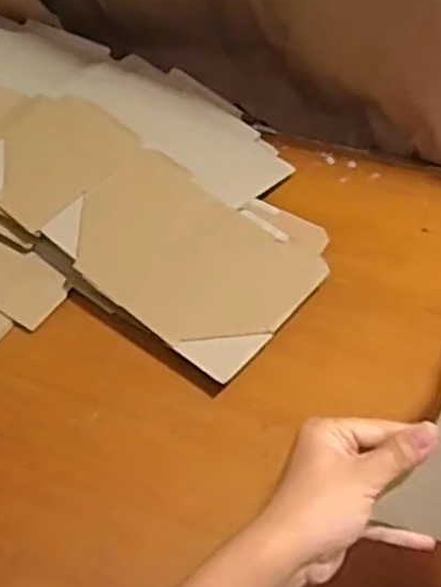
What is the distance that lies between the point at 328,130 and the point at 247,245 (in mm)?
333

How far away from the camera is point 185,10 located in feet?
3.439

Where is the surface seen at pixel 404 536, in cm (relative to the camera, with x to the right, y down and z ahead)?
(10.7, 14.1, 45.0)

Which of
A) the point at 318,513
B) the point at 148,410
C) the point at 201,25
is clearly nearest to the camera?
the point at 318,513

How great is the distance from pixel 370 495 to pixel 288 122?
776 millimetres

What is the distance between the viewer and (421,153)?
36.48 inches

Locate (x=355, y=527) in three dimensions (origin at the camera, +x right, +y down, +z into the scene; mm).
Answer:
(70, 122, 402)

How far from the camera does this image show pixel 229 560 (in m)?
0.377

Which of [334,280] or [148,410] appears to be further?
[334,280]

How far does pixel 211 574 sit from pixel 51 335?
1.431ft

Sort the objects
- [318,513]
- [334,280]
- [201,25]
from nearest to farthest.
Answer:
[318,513]
[334,280]
[201,25]

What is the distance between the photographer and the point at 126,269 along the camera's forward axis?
0.785 m

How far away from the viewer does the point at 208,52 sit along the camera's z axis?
1.099 metres

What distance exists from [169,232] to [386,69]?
12.90 inches

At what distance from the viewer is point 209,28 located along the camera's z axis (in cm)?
107.0

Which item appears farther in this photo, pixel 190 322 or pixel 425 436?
pixel 190 322

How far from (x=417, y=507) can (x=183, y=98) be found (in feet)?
2.188

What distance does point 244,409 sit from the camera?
2.347 ft

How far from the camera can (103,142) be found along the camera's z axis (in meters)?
0.864

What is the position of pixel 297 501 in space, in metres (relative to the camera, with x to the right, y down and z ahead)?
(0.039, 0.107, 0.394)

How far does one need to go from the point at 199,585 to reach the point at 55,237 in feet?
1.661

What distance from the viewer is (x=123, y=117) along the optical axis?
892 mm
